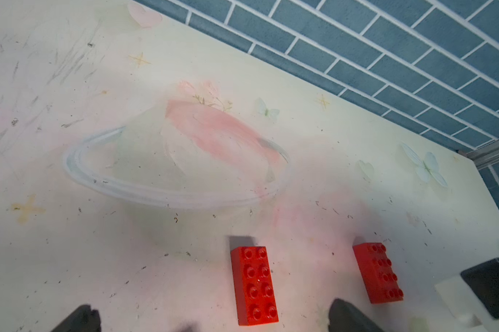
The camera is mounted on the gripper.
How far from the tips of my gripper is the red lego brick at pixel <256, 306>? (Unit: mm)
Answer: Looks like 143 millimeters.
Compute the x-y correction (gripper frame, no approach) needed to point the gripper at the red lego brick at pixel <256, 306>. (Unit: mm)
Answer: Go 38 millimeters right and 113 millimeters down.
